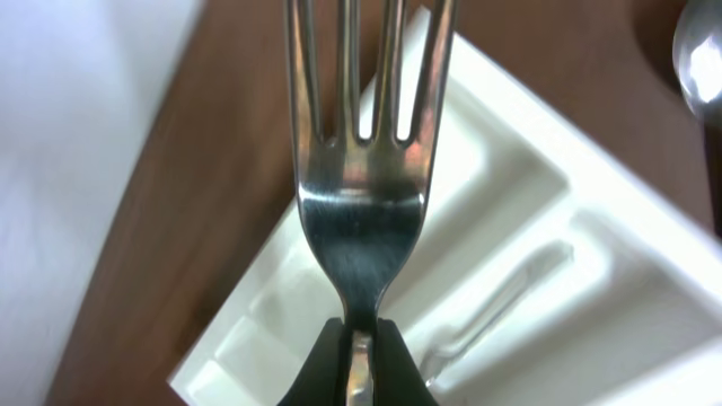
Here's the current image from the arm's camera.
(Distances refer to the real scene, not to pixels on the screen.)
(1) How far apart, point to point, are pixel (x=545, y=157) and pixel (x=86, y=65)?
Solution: approximately 32.1 cm
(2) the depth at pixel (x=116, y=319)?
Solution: approximately 50.1 cm
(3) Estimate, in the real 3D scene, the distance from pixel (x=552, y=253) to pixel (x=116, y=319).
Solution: approximately 54.6 cm
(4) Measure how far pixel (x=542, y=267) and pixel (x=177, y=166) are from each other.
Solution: approximately 34.3 cm
